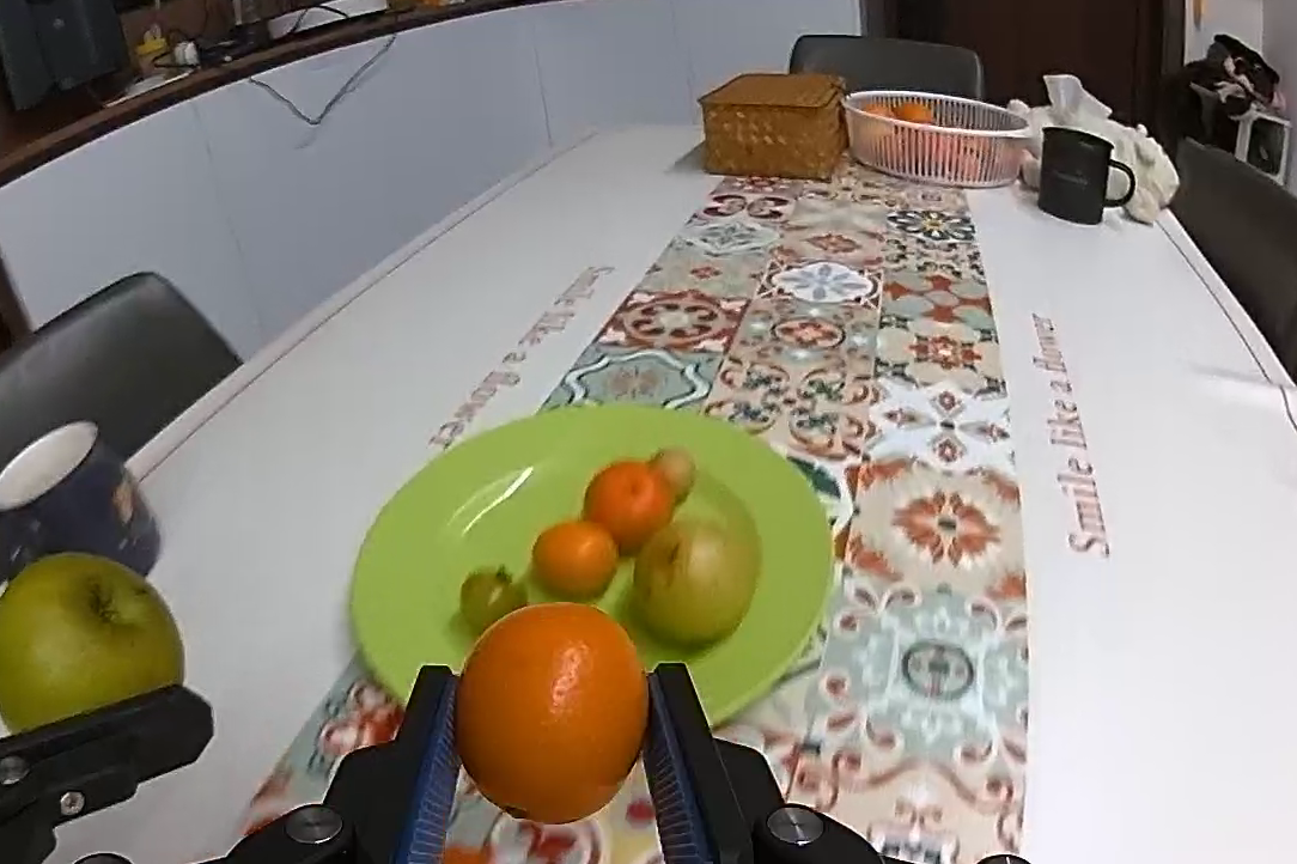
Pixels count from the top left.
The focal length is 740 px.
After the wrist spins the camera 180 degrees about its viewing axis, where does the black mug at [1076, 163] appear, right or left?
left
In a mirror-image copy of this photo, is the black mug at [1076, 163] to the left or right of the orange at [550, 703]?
left
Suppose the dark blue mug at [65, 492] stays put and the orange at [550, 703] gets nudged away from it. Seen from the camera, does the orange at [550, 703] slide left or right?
right
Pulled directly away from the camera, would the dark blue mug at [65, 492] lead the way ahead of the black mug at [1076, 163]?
no
